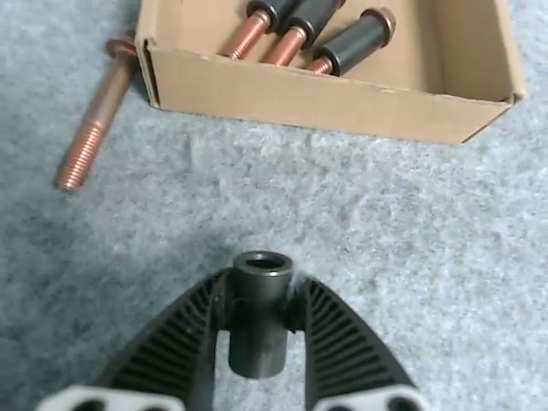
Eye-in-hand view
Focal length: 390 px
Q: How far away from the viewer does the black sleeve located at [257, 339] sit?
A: Its depth is about 4 inches.
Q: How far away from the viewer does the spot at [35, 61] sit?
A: Its depth is about 7 inches.
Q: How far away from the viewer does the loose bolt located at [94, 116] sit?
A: Its depth is about 6 inches.
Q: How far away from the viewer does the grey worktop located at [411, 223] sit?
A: Its depth is about 7 inches.
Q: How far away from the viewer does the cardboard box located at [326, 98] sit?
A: Its depth is about 6 inches.
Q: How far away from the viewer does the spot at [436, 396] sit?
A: Its depth is about 6 inches.
